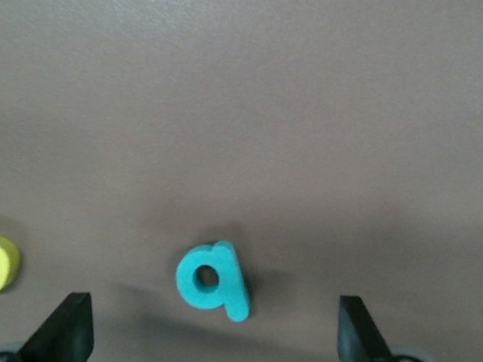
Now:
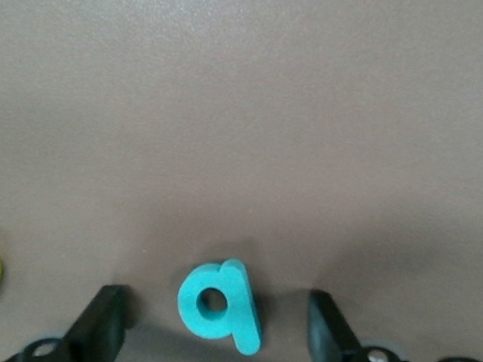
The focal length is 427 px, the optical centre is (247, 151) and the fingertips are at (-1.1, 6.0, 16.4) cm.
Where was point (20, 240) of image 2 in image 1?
[36, 231]
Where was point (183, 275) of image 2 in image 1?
[180, 255]
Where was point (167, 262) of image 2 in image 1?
[166, 244]
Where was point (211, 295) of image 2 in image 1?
[205, 271]
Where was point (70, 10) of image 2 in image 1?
[74, 28]
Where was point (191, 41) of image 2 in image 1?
[181, 53]
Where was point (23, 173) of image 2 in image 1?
[36, 172]
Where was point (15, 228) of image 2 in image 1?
[31, 220]
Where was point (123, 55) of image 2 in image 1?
[122, 66]
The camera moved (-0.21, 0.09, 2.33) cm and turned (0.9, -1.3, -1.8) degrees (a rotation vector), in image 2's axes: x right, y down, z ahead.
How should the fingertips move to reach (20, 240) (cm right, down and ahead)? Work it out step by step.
Match in image 1: (36, 231)
Lens distortion: small
Corrected for the turn = (36, 231) rotated by (-0.9, 1.3, 1.8) degrees = (45, 231)
Shift in x = 45 - 20 = 25 px
Pixels from centre = 45 - 247 = -202 px
Depth = (focal length · move right - pixels from centre · move ahead) / shift = (427 · (-0.21) - (-202) · 2.33) / 25 = (-89.67 - (-470.66)) / 25 = 380.99 / 25 = 15.2 cm
Right of the camera = (x - centre x) · depth / focal length = (20 - 247) · 15.2 / 427 = -8.1 cm
Down from the camera = (y - centre y) · depth / focal length = (240 - 151) · 15.2 / 427 = 3.2 cm
Offset = (right, down, depth) - fingertips = (-8.1, 3.2, 15.2) - (-1.1, 6.0, 16.4) = (-7.0, -2.8, -1.2) cm
Is that point where the fingertips would close? no
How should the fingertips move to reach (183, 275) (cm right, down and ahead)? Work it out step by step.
Match in image 1: (180, 255)
Lens distortion: small
Corrected for the turn = (180, 255) rotated by (-0.9, 1.3, 1.8) degrees = (186, 260)
Shift in y = 260 - 275 = -15 px
Pixels from centre = 260 - 151 = 109 px
Depth = (focal length · move down - pixels from centre · move ahead) / shift = (427 · 0.09 - 109 · 2.33) / (-15) = (38.43 - 253.97) / (-15) = -215.54 / (-15) = 14.4 cm
Right of the camera = (x - centre x) · depth / focal length = (183 - 247) · 14.4 / 427 = -2.2 cm
Down from the camera = (y - centre y) · depth / focal length = (275 - 151) · 14.4 / 427 = 4.2 cm
Offset = (right, down, depth) - fingertips = (-2.2, 4.2, 14.4) - (-1.1, 6.0, 16.4) = (-1.1, -1.8, -2.0) cm
Is that point where the fingertips would close? no
